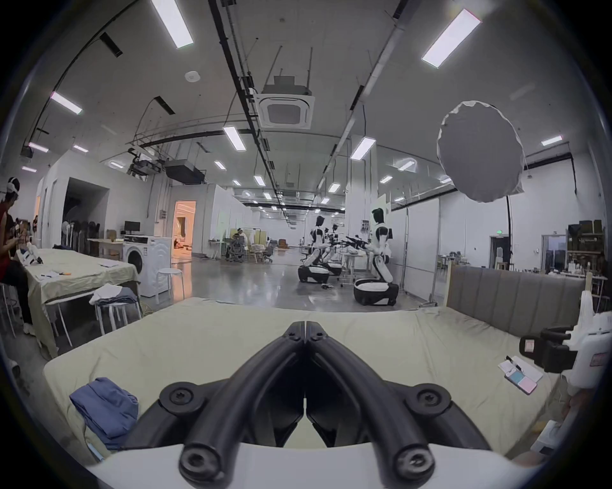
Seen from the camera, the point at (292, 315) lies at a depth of one hundred three centimetres.
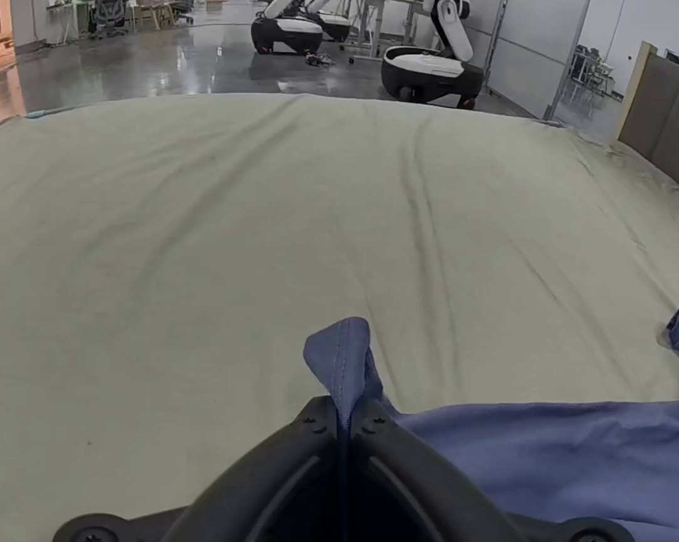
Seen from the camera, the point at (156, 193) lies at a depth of thirty-eight centimetres.
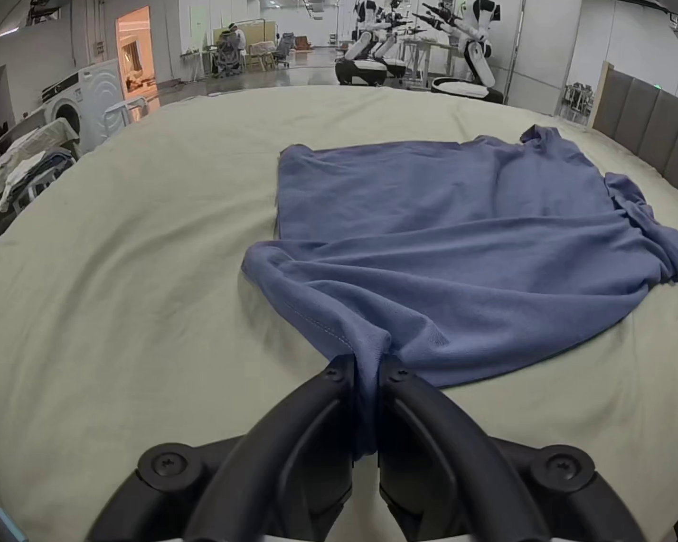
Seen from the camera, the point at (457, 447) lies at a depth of six centimetres.
